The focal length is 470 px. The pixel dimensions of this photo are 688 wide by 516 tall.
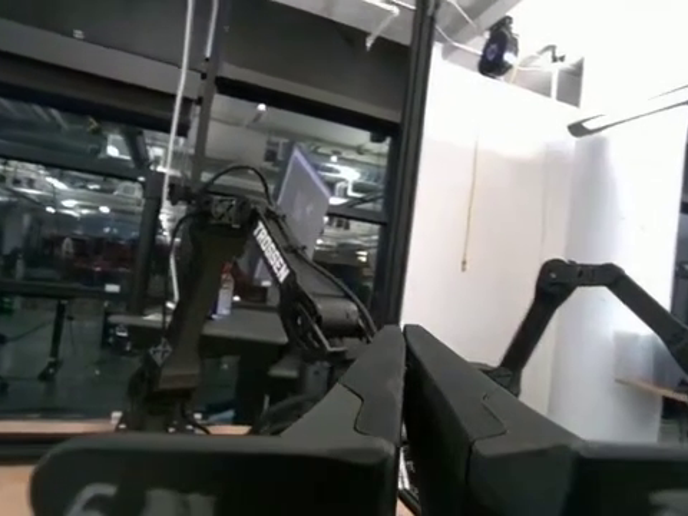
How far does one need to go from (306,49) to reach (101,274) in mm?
2179

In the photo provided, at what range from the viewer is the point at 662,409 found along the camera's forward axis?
9.537ft

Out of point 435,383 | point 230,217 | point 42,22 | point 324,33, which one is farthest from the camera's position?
point 324,33

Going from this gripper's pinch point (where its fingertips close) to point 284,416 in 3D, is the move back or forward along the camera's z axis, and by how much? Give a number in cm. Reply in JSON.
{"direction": "forward", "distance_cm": 69.2}

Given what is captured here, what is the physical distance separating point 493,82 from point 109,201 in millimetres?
2899

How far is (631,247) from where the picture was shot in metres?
2.946

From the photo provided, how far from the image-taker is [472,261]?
3354 mm

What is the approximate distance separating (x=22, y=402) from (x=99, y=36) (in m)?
2.425

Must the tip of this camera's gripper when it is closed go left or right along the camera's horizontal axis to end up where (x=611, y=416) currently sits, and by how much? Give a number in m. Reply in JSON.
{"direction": "right", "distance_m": 1.718}

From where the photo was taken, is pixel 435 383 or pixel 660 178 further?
pixel 660 178

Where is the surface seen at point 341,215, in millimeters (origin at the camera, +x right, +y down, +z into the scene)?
(-15, -322, 3571)

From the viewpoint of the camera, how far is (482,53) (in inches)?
137.26

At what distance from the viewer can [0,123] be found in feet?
9.786

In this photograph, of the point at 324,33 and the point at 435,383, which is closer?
the point at 435,383

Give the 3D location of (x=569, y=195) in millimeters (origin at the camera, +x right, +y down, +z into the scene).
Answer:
(1653, -455, 3348)

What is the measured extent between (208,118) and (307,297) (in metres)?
3.074

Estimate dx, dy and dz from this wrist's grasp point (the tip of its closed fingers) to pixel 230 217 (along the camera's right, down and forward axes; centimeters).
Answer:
(-16.5, -7.5, 51.8)

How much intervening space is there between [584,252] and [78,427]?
3.156 m

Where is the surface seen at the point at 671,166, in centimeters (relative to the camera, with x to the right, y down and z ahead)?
(216.2, -60.0, 298.9)

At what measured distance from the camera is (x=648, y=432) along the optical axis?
284.4 cm

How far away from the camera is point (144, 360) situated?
0.703 metres

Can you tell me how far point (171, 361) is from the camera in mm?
686

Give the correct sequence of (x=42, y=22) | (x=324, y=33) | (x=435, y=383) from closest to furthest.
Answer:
(x=435, y=383), (x=42, y=22), (x=324, y=33)

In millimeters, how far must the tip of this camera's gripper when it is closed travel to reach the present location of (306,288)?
417

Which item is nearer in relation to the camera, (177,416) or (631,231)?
(177,416)

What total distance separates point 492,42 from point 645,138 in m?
1.273

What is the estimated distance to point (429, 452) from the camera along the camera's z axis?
76mm
